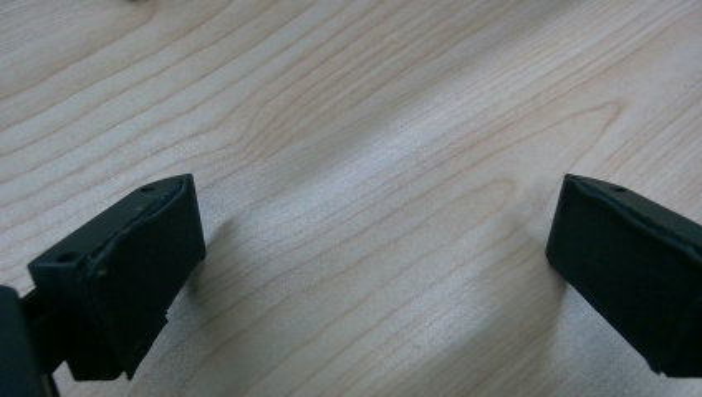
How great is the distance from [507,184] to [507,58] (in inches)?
2.02

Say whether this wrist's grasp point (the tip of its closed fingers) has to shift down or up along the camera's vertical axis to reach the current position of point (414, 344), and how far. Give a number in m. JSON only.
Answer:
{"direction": "down", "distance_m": 0.039}

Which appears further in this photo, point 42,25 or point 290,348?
point 42,25

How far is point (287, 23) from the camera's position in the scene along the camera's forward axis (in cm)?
13.7

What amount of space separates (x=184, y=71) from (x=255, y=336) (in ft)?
0.31

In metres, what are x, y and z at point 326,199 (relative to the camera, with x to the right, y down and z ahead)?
(-0.008, 0.000, 0.114)

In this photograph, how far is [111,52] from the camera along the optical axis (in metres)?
0.13

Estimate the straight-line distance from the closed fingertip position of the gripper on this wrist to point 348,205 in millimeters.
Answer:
11

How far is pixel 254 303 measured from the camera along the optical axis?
102 millimetres

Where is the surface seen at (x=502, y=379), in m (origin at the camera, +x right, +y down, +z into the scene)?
(0.041, 0.050, 0.098)

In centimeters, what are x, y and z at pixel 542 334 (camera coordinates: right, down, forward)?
(5.5, 3.9, 10.2)

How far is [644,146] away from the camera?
12.3 cm

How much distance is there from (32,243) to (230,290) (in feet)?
0.19

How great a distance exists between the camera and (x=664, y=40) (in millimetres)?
137

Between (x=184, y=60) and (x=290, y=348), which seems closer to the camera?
(x=290, y=348)

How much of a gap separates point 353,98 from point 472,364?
9.2cm

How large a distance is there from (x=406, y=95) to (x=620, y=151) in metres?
0.07

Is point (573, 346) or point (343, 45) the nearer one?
point (573, 346)

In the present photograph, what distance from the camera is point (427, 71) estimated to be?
5.17 inches

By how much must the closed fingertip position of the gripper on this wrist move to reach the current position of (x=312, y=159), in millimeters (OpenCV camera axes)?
(-23, -15, 6)

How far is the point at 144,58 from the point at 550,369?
0.17 meters

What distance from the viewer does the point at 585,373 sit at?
0.10 meters

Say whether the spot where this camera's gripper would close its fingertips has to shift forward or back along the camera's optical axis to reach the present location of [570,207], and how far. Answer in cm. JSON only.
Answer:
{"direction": "back", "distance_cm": 2.5}

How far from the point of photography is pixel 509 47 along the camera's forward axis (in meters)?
0.14

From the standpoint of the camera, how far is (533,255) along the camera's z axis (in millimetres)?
110
